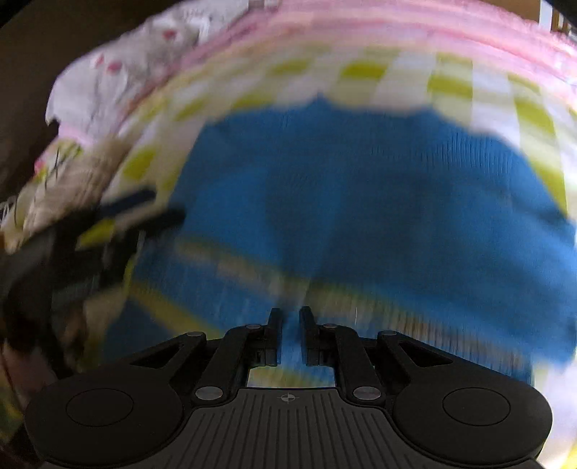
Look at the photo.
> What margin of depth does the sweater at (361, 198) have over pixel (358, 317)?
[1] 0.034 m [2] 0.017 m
1
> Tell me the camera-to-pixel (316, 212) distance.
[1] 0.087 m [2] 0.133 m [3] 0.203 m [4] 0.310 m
3
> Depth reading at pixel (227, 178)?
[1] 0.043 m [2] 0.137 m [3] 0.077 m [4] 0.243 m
4
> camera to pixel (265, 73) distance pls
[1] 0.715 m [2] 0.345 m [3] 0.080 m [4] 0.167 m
2
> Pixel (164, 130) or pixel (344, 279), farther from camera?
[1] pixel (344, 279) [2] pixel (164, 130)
2
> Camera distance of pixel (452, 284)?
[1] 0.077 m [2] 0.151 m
2
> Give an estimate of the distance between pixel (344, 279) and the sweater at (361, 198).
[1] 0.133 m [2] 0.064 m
2
